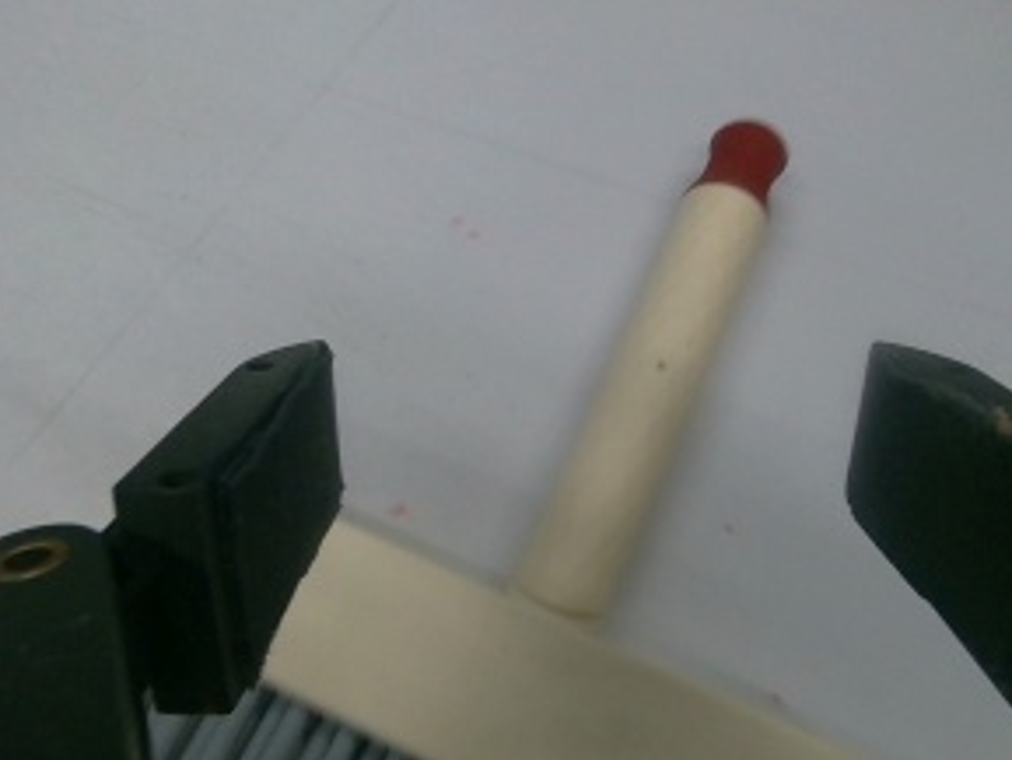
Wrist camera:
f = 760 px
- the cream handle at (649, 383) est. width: 0.023 metres
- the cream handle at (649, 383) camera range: 0.178 metres
